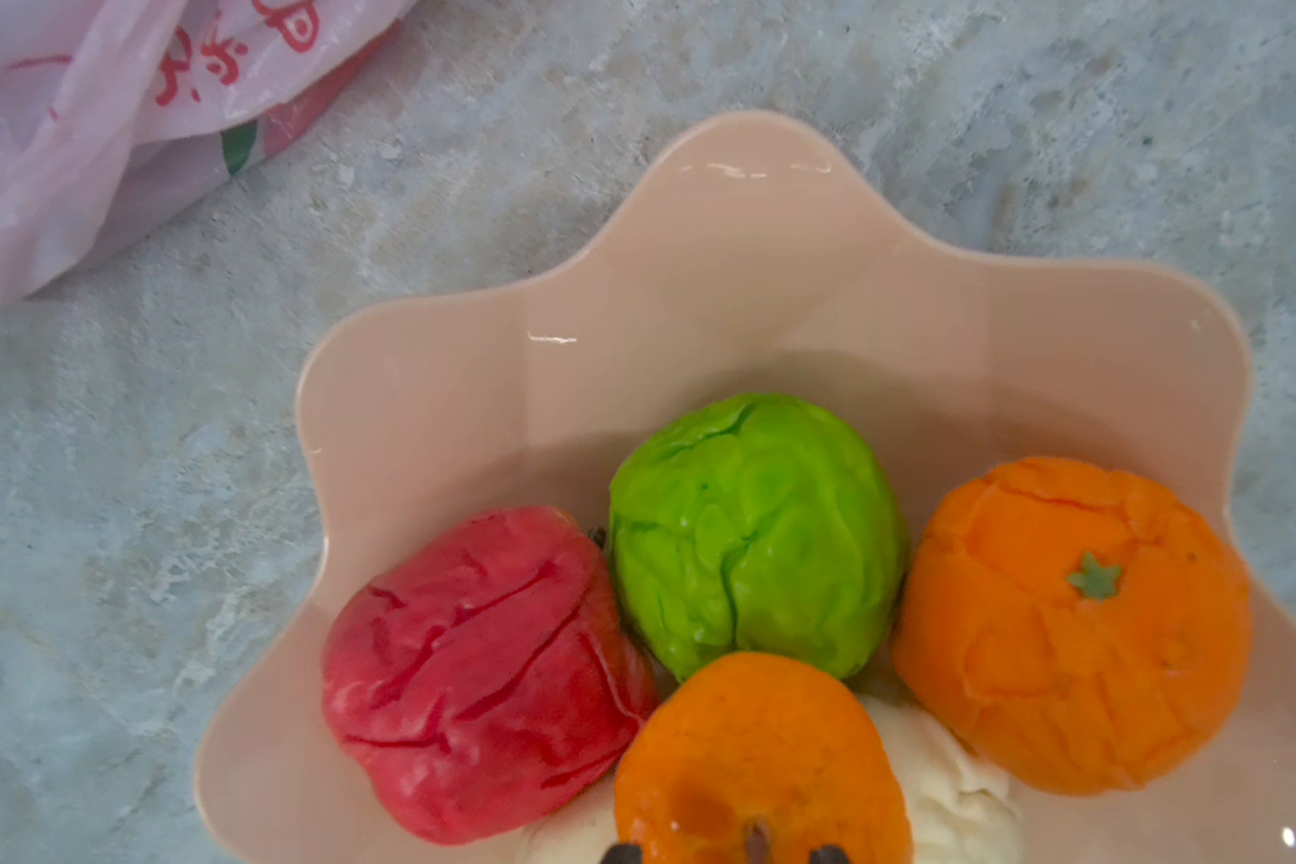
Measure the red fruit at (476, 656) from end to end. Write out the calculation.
True size ≈ 6.0 cm
Endpoints: (411, 557), (570, 799)
Size in pixels = √((570 − 411)² + (799 − 557)²) = 290 px
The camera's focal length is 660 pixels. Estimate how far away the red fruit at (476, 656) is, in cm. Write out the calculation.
Depth = focal length × true size ÷ size in pixels = 660 × 6.0 ÷ 290 = 13.7 cm
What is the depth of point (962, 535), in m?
0.132
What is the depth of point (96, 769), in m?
0.228
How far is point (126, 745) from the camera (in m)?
0.226
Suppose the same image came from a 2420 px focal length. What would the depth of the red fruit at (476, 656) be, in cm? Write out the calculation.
Depth = focal length × true size ÷ size in pixels = 2420 × 6.0 ÷ 290 = 50.1 cm
